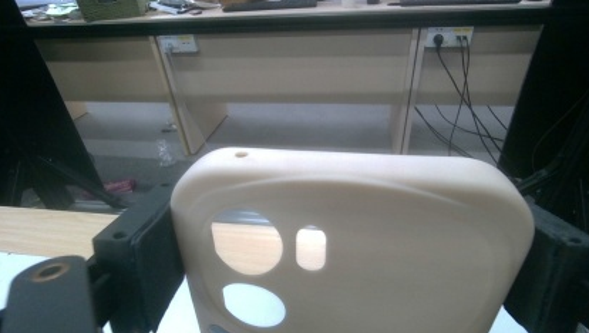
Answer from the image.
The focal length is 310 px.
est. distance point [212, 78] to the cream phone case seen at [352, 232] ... 5 ft
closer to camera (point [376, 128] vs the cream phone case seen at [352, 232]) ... the cream phone case seen at [352, 232]
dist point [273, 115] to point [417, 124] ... 3 ft
